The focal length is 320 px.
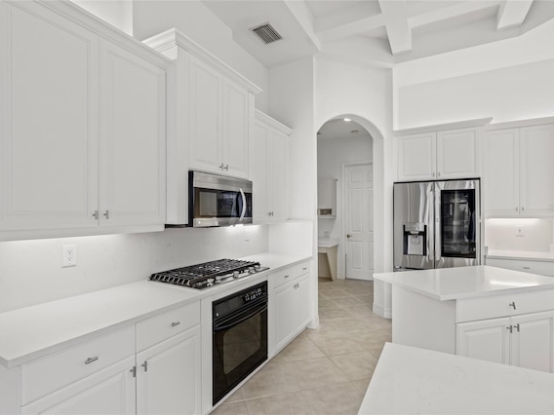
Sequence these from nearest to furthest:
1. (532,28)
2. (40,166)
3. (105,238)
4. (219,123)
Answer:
(40,166), (105,238), (219,123), (532,28)

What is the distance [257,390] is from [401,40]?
4017 mm

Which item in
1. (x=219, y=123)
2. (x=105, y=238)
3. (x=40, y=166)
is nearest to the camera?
(x=40, y=166)

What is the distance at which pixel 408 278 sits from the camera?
2500mm

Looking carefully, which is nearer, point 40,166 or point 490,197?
point 40,166

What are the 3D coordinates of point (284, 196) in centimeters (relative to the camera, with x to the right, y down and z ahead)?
(9, -14, 390)

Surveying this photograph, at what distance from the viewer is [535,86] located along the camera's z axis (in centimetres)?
405

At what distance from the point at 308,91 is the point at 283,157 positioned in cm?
90

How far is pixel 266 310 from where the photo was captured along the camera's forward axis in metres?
2.88

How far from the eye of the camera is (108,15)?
7.07ft

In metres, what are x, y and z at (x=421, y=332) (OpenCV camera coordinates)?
(1.02, 0.88, 2.27)

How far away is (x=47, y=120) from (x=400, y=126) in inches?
170

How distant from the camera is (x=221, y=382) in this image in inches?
90.5

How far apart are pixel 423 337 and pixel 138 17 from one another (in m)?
3.05

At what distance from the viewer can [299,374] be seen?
9.23 ft

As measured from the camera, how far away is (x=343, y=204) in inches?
267

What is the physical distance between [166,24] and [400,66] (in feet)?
10.7

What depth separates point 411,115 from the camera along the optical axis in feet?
15.0

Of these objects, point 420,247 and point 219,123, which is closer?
point 219,123

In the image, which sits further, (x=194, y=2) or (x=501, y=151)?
(x=501, y=151)

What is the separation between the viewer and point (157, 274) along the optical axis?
241 cm

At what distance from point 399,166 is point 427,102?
1.03 m

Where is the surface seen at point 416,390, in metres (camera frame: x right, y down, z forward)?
(0.42, 0.55, 0.97)
